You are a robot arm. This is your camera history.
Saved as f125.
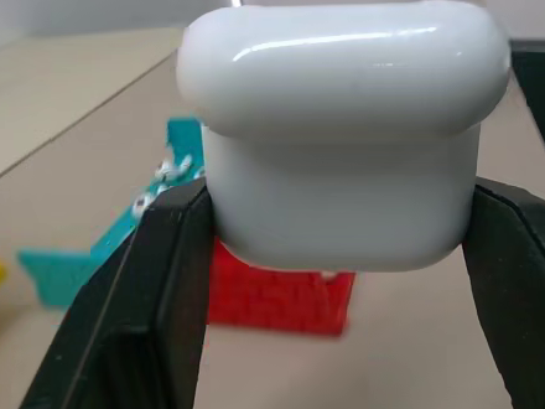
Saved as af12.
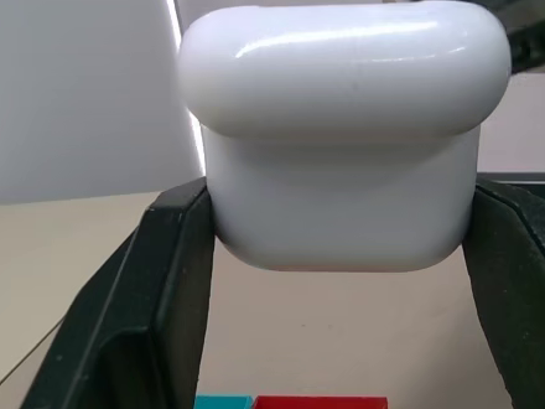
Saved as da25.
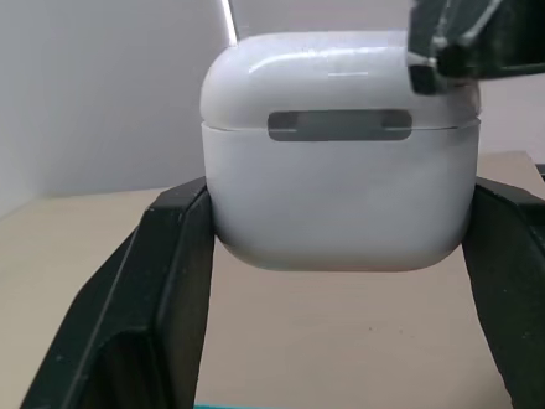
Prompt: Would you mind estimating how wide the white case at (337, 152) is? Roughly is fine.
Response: 2in

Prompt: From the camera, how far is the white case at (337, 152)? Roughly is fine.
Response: 3in

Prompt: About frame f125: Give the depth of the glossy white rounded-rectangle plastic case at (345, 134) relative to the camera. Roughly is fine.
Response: 3in

